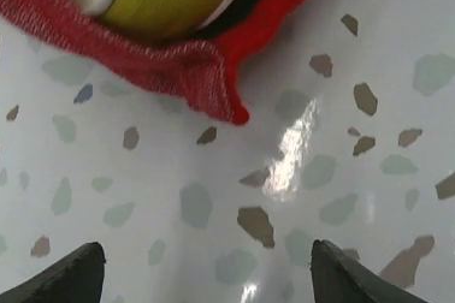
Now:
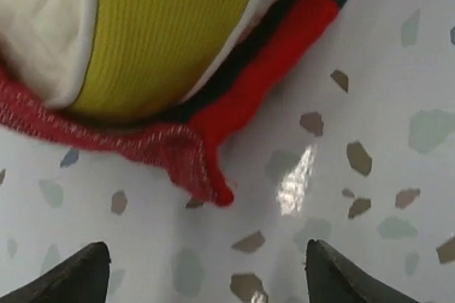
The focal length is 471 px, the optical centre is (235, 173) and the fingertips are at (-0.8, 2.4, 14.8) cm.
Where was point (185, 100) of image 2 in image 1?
[206, 24]
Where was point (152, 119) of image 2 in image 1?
[176, 38]
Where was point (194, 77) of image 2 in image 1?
[217, 0]
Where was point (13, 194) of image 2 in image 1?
[27, 129]
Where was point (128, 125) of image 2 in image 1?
[157, 40]
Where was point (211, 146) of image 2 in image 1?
[231, 63]
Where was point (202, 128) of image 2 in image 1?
[223, 47]
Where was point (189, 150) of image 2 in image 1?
[210, 69]
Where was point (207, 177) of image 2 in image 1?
[226, 93]
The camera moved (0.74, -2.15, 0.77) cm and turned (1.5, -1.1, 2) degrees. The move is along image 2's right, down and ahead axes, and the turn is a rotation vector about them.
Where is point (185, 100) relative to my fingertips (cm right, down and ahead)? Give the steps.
In image 1: (206, 24)
Lens distortion: small
Without the rotation = (206, 24) rotated by (-1.5, 1.1, -2) degrees = (210, 39)
Parallax in y = 39 - 100 = -61 px
Pixels from centre = 39 - 173 = -134 px
Depth = (focal length · move down - pixels from centre · move ahead) / parallax = (471 · (-2.15) - (-134) · 0.77) / (-61) = (-1012.65 - (-103.18)) / (-61) = -909.47 / (-61) = 14.9 cm
Right of the camera = (x - centre x) · depth / focal length = (185 - 235) · 14.9 / 471 = -1.6 cm
Down from the camera = (y - centre y) · depth / focal length = (100 - 173) · 14.9 / 471 = -2.3 cm
Offset = (right, down, depth) - fingertips = (-1.6, -2.3, 14.9) - (-0.8, 2.4, 14.8) = (-0.8, -4.7, 0.1) cm
Would closing now pinch that exact spot? no
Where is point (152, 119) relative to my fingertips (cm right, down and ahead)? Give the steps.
In image 1: (176, 38)
Lens distortion: small
Without the rotation = (176, 38) rotated by (-1.5, 1.1, -2) degrees = (181, 53)
Parallax in y = 53 - 119 = -66 px
Pixels from centre = 53 - 173 = -120 px
Depth = (focal length · move down - pixels from centre · move ahead) / parallax = (471 · (-2.15) - (-120) · 0.77) / (-66) = (-1012.65 - (-92.4)) / (-66) = -920.25 / (-66) = 13.9 cm
Right of the camera = (x - centre x) · depth / focal length = (152 - 235) · 13.9 / 471 = -2.4 cm
Down from the camera = (y - centre y) · depth / focal length = (119 - 173) · 13.9 / 471 = -1.6 cm
Offset = (right, down, depth) - fingertips = (-2.4, -1.6, 13.9) - (-0.8, 2.4, 14.8) = (-1.6, -4.0, -0.9) cm
Would closing now pinch that exact spot? no
